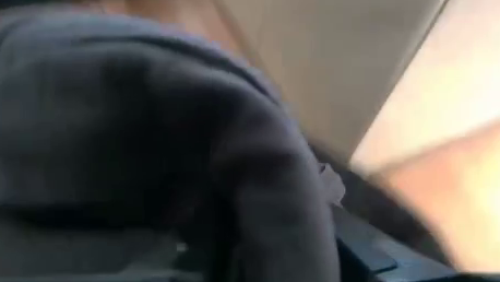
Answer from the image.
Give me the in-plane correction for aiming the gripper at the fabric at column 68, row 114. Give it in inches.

2.4 in left, then 1.0 in up

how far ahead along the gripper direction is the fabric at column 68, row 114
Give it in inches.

~0.4 in

